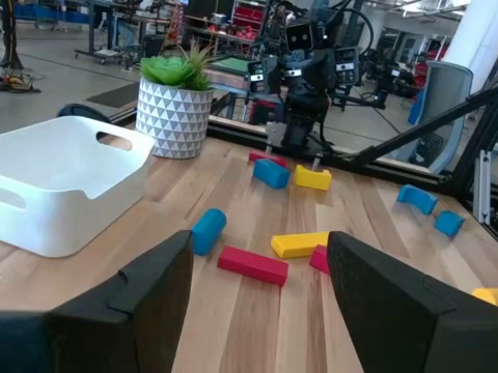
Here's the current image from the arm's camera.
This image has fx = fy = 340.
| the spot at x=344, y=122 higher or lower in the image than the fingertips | Higher. |
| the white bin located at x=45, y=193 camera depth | 29cm. |
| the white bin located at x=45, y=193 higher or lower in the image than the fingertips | Higher. |
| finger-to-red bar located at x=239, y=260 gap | 26cm. |
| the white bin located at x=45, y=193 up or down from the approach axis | Down. |
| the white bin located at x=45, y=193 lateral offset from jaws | 18cm to the left. |
